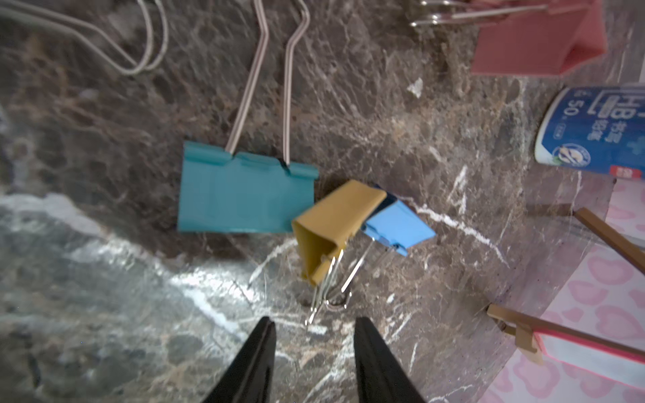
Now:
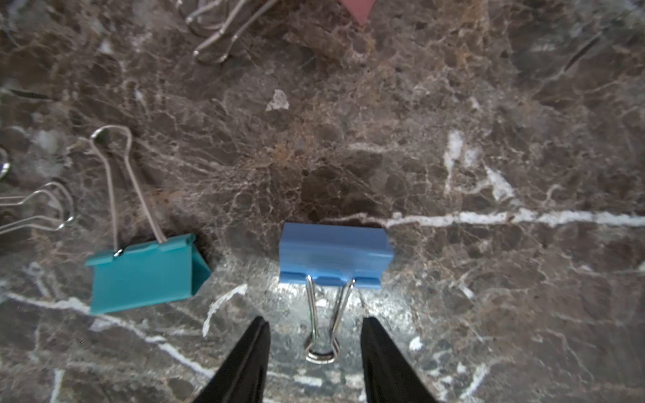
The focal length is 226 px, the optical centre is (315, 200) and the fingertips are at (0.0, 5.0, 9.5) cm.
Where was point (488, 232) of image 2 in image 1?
[448, 230]
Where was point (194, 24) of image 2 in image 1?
out of view
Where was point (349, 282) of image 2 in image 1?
[391, 246]
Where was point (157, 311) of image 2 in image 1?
[207, 245]
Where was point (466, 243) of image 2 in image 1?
[438, 235]
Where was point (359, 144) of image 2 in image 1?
[434, 149]
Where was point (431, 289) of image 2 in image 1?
[414, 261]
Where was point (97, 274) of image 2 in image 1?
[187, 172]
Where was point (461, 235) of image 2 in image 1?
[439, 229]
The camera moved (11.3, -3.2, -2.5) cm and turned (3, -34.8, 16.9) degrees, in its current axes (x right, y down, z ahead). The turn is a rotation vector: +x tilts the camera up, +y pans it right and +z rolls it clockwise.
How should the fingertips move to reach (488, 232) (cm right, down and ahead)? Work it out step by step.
In image 1: (448, 230)
Lens distortion: small
Corrected for the turn = (448, 230) rotated by (-3, 34.8, -16.9) degrees = (819, 162)
Disparity in x = 819 - 488 = 331 px
Pixels from centre = 819 - 315 = 504 px
Depth = (focal length * move right - pixels from centre * move ahead) / disparity = (226 * 11.3 - 504 * (-2.5)) / 331 = (2553.8 - (-1260)) / 331 = 3813.8 / 331 = 11.5 cm
Right of the camera ≈ 8.9 cm
Down from the camera ≈ 1.5 cm
Offset = (right, down, depth) - fingertips = (8.9, 1.5, 11.5) - (0.0, 5.0, 9.5) = (8.9, -3.5, 2.0) cm
Is that point where the fingertips would close? no
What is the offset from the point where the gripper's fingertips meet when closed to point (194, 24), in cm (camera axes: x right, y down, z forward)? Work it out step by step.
In image 1: out of view, so can't triangulate
Depth ≈ 9.5 cm
Right of the camera ≈ -5.0 cm
Down from the camera ≈ -6.9 cm
Offset = (right, down, depth) - fingertips = (-5.0, -6.9, 9.5) - (0.0, 5.0, 9.5) = (-5.0, -11.9, 0.0) cm
Is that point where the fingertips would close? no
